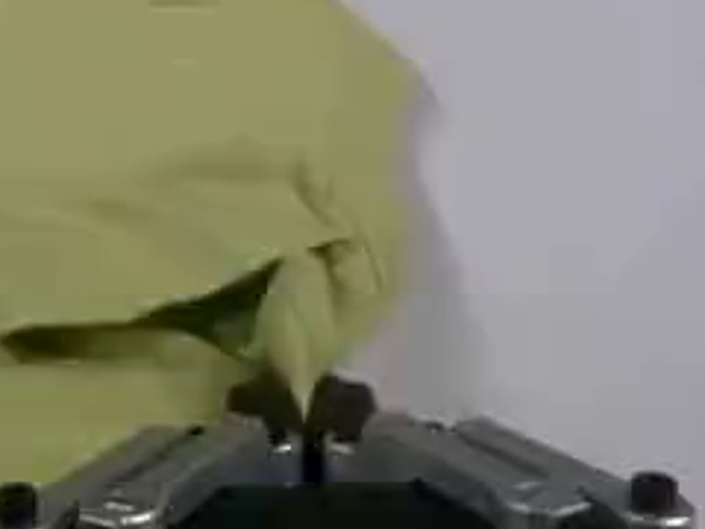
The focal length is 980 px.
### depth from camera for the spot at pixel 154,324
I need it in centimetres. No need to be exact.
Maybe 24 cm.

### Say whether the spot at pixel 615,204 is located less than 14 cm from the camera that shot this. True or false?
False

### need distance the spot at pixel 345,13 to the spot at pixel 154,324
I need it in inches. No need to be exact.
Approximately 8 in.

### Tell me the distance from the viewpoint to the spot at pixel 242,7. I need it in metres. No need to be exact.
Around 0.39 m.

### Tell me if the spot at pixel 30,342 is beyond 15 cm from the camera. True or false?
True

